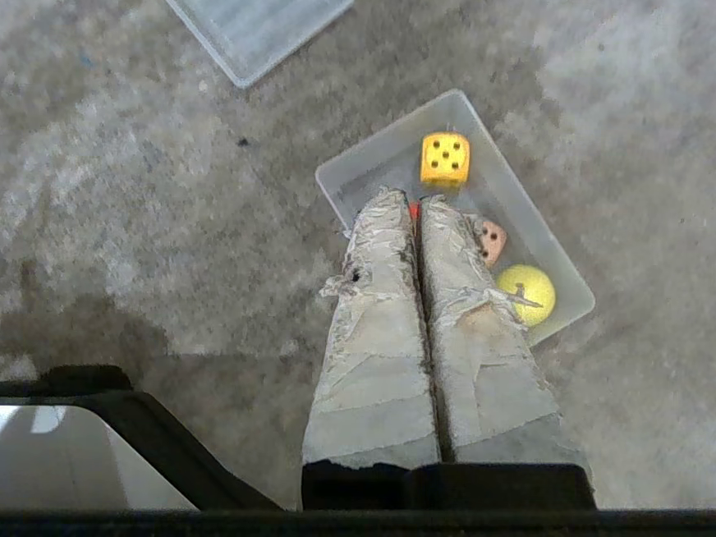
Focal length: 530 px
<question>Exceeds 0.033 meters in width: the yellow die at (445, 159)?</question>
<answer>Yes.</answer>
<question>What's the distance to the yellow die at (445, 159) from the camera position?</question>
<answer>0.574 meters.</answer>
<question>How far would I have to move to get from the box at (373, 181) to the yellow die at (445, 159) in a straight line?</question>
<answer>0.097 meters.</answer>
